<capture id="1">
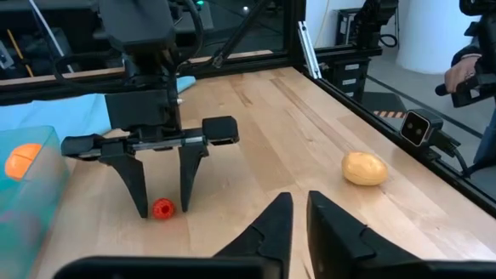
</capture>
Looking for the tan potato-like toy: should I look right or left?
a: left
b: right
b
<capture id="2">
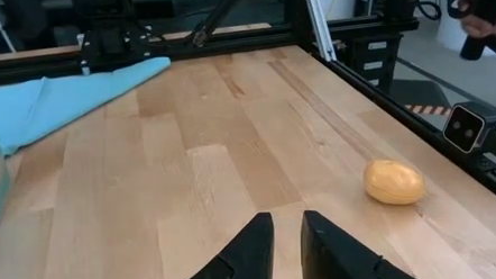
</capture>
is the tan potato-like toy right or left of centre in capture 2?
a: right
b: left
a
